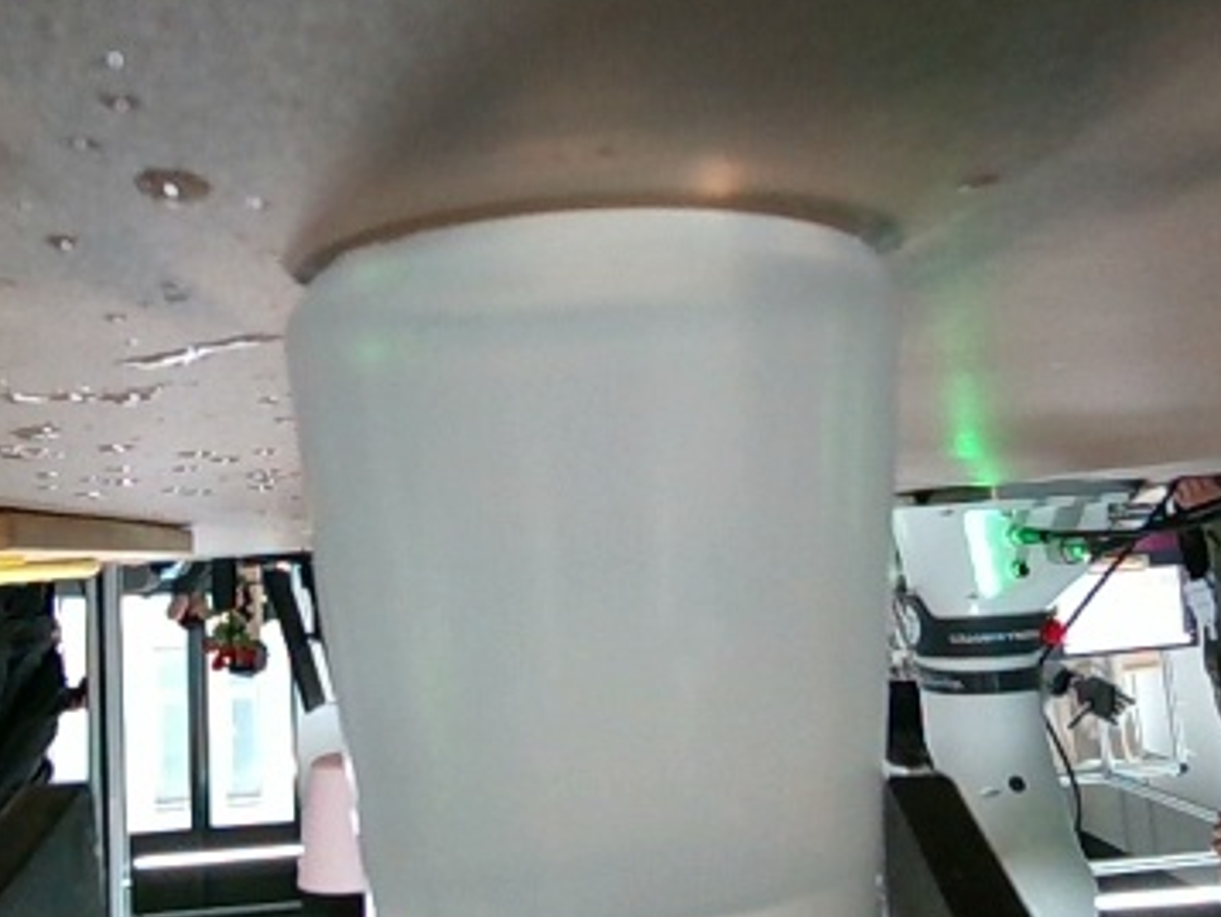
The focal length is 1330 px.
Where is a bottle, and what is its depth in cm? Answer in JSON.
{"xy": [593, 617], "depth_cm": 12.1}
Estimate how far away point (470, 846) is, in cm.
12.6
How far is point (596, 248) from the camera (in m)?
0.12
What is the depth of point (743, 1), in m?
0.08
